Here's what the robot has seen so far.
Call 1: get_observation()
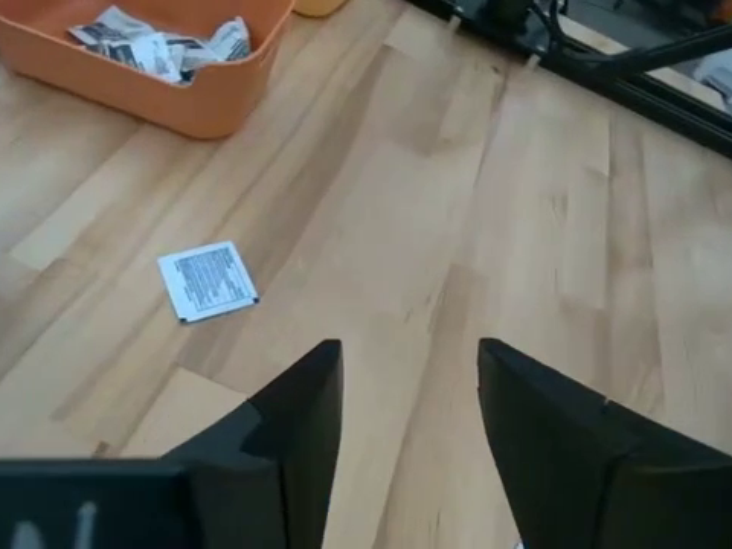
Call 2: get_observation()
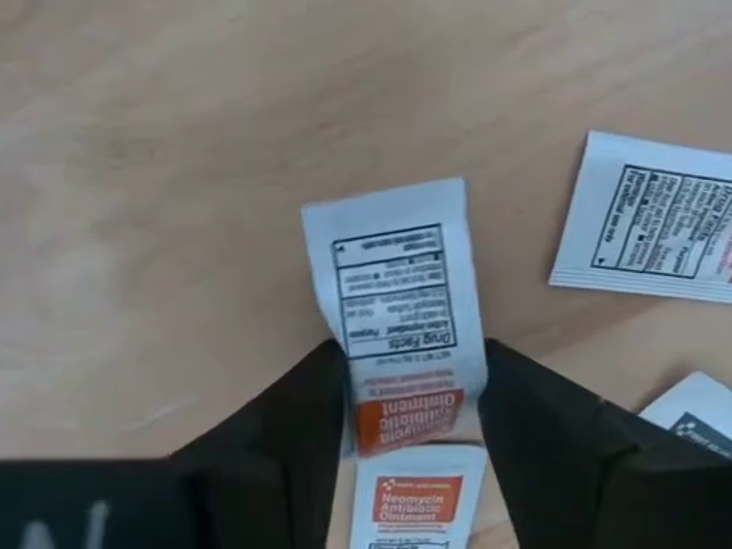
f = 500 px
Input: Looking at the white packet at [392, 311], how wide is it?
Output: It's about 0.03 m across.
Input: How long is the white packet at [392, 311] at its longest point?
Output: Maybe 0.05 m.
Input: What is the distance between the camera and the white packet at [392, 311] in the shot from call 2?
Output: It's 0.10 m away.
